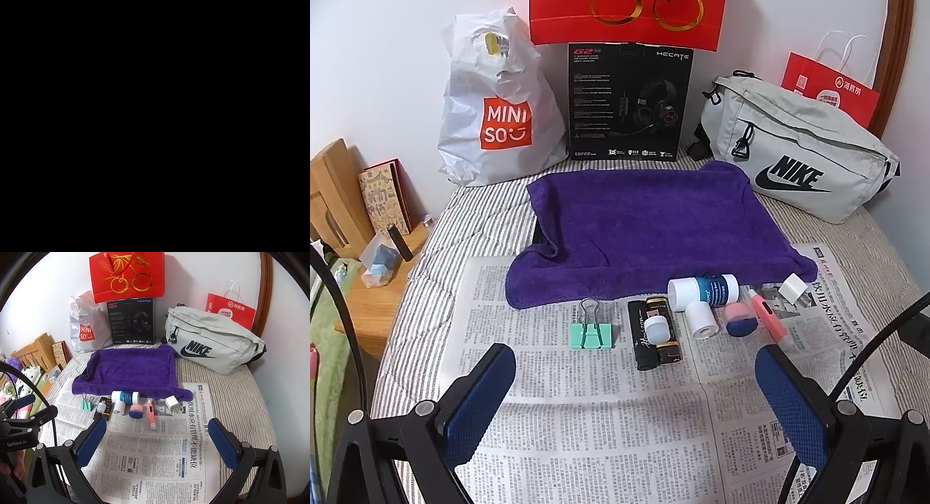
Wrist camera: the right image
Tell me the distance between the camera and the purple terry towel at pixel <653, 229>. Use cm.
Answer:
The range from the camera to the purple terry towel at pixel <653, 229> is 40.2 centimeters.
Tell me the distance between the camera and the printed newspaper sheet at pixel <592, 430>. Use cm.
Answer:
The range from the camera to the printed newspaper sheet at pixel <592, 430> is 21.4 centimeters.
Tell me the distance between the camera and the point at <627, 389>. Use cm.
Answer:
The range from the camera to the point at <627, 389> is 24.9 centimeters.
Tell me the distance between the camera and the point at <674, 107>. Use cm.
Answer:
The range from the camera to the point at <674, 107> is 47.1 centimeters.
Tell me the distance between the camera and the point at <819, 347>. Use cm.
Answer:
The range from the camera to the point at <819, 347> is 26.5 centimeters.
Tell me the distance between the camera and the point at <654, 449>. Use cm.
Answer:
The range from the camera to the point at <654, 449> is 20.5 centimeters.
